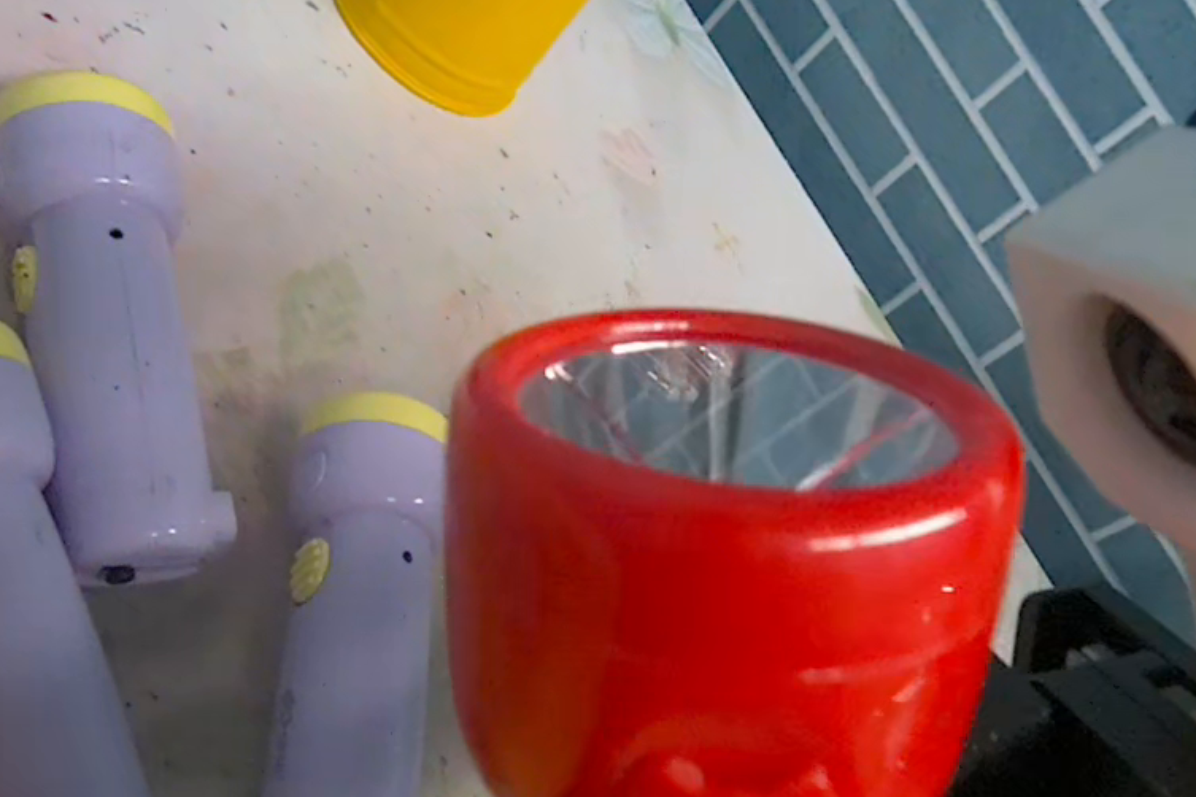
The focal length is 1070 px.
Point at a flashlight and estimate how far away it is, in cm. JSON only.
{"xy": [86, 189], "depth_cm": 26.7}
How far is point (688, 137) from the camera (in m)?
0.58
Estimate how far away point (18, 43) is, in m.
0.32
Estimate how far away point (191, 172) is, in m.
0.34
